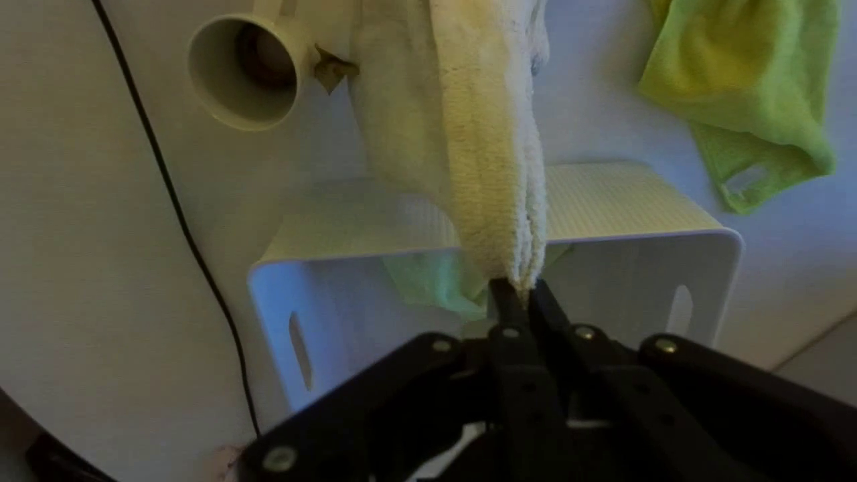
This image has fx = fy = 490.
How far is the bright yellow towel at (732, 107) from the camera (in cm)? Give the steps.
Actual size ≈ 14.3 cm
Edges: (661, 107), (825, 107)
Size in the image = 825 - 661 = 164 px
Distance = focal length × actual size / size in the image = 490 × 14.3 / 164 = 42.7 cm
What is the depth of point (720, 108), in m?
0.42
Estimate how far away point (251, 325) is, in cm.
62.1
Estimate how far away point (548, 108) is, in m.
0.47
